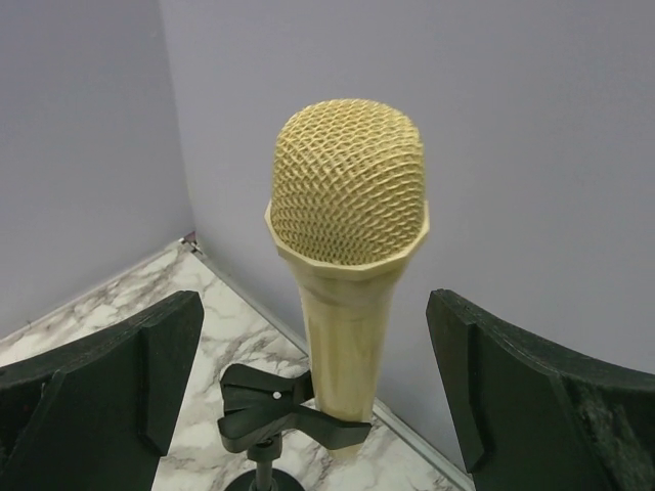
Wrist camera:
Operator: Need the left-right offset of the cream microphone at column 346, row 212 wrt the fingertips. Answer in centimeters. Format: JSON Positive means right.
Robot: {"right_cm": 1.0}
